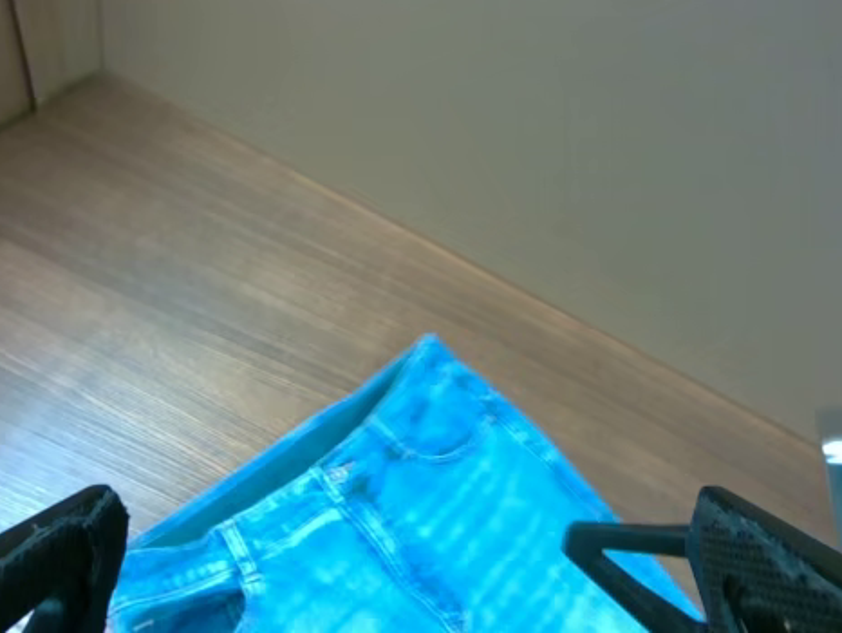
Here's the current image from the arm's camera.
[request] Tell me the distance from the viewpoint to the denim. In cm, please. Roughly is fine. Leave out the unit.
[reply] 51
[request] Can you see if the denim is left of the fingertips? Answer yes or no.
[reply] yes
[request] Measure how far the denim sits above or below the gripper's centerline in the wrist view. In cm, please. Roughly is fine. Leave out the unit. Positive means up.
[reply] -32
